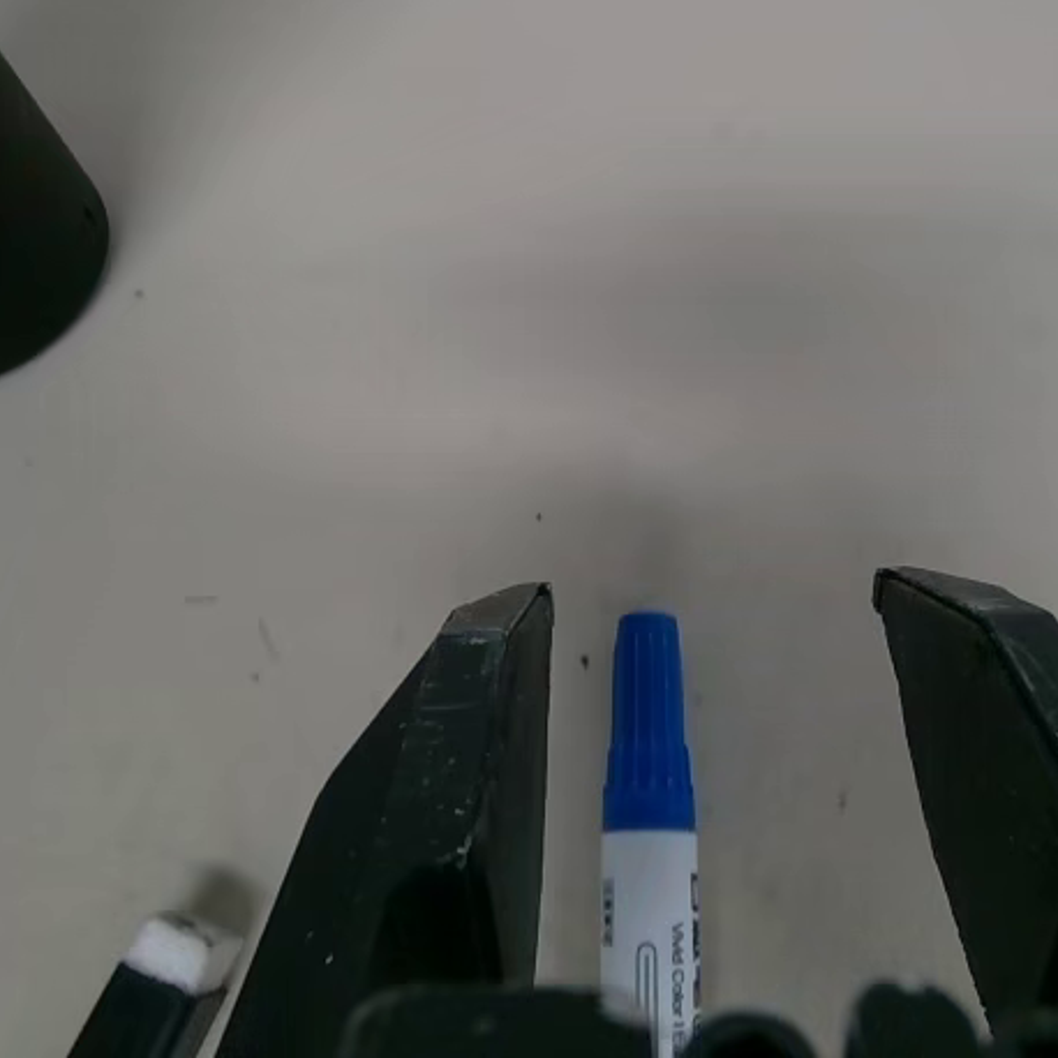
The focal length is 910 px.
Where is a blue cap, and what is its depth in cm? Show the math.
Pixel: (645, 793)
Edge pixels: (649, 613), (649, 828)
Size in the image = 828 - 613 = 215 px
Actual size ≈ 3.4 cm
Depth = focal length * actual size / size in the image = 910 * 3.4 / 215 = 14.4 cm
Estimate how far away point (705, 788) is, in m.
0.148
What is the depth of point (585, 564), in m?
0.163
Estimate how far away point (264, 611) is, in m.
0.160
